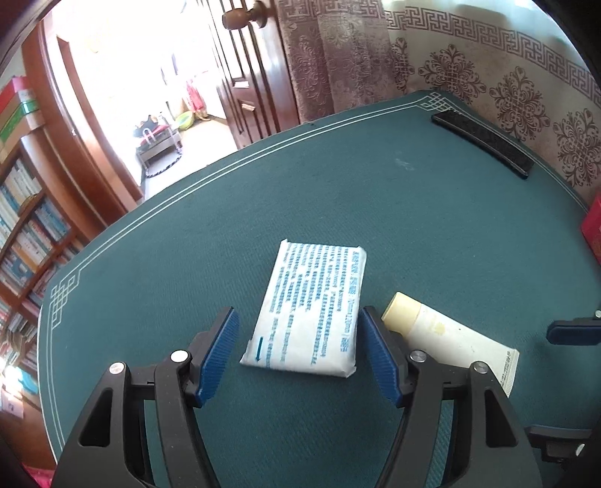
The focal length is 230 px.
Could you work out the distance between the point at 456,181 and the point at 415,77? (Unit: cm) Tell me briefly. The distance is about 31.8 cm.
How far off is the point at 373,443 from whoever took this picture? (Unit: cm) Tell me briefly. About 8.3 cm from the camera.
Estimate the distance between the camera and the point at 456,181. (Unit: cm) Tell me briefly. 18.1 cm, roughly.
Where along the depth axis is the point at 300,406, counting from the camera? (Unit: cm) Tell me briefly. It's roughly 10.2 cm from the lens.
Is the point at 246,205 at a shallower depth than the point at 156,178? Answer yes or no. yes
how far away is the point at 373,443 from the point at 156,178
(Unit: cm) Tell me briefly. 282.4 cm or so.
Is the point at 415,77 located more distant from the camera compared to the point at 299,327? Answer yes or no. yes
